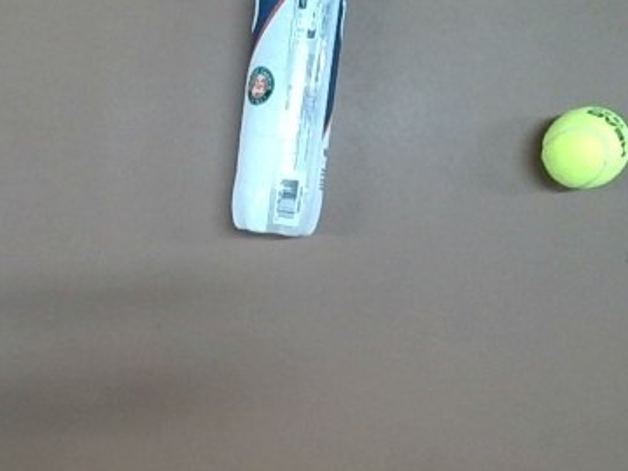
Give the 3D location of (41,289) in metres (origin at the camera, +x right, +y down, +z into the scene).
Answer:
(-0.253, 0.049, 0.602)

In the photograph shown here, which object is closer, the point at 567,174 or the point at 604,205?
the point at 567,174

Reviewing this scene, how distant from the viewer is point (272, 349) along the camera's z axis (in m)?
0.627

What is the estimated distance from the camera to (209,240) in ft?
2.019

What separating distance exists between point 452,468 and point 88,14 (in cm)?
53.4

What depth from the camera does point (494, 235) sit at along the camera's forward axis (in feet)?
2.095

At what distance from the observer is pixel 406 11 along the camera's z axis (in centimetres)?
61.7

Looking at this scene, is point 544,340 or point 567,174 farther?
point 544,340

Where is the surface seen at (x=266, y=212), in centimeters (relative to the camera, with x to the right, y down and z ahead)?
(-4.0, -1.8, 56.7)

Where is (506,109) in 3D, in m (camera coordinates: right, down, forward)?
(0.165, -0.108, 0.631)

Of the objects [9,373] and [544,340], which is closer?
[9,373]

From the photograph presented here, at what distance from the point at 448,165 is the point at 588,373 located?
23.6cm

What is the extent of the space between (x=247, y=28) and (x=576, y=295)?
0.380 metres

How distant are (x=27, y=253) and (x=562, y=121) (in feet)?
1.565

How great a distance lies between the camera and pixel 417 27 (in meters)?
0.619

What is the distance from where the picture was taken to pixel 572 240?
0.645 metres

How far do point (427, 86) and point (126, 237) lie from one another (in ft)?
0.976

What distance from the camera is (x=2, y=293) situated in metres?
0.599

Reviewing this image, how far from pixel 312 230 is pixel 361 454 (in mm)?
224

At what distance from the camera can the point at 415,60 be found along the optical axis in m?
0.621

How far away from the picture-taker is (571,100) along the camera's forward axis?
25.01 inches
